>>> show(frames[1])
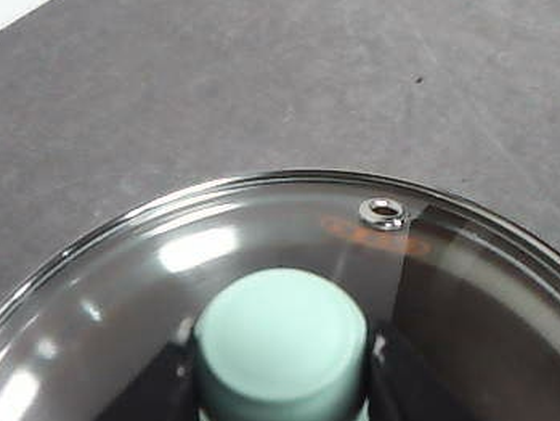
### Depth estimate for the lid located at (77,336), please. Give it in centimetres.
18.4

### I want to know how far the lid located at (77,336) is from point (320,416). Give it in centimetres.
8.8

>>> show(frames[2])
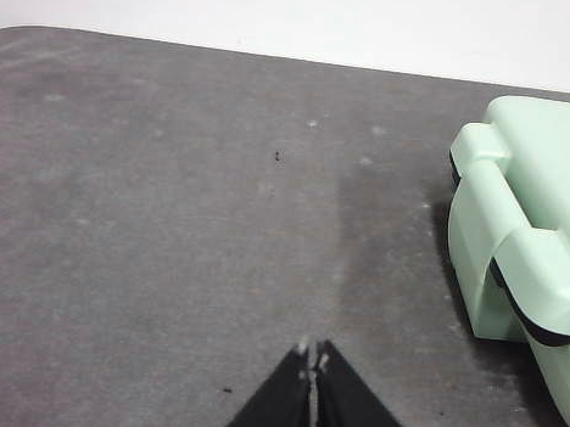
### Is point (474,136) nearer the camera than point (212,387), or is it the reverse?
point (212,387)

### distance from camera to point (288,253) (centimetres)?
34.7

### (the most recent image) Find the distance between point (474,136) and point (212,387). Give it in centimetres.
21.2

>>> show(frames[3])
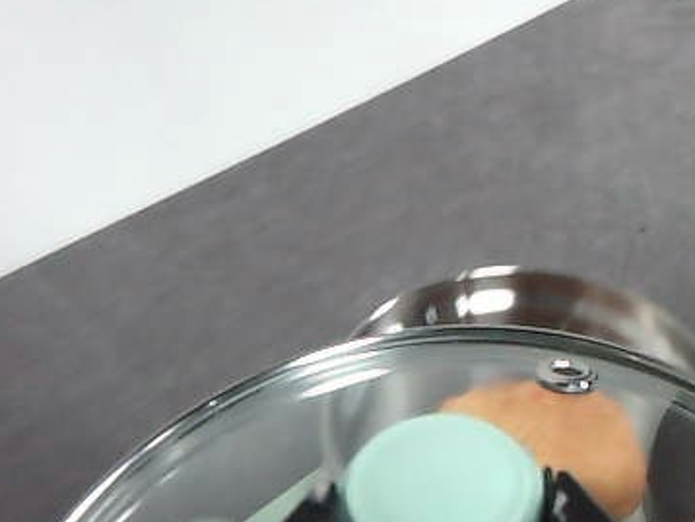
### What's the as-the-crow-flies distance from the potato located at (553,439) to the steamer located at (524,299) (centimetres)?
20.1

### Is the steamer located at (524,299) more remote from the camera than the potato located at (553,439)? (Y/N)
Y

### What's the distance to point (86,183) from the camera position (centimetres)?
65.3

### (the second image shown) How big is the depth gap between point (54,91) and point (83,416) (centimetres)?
29.1

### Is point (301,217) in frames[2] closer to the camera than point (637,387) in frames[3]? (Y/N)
N

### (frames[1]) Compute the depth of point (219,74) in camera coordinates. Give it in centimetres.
47.5

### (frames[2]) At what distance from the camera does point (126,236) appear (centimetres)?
34.7

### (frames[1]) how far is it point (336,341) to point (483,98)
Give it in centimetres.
35.0

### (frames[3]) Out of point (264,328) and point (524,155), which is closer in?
point (264,328)

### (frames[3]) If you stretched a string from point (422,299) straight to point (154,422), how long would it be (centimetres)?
21.9

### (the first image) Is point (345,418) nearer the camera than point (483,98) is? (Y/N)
Y

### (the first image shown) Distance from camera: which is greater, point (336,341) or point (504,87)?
point (504,87)

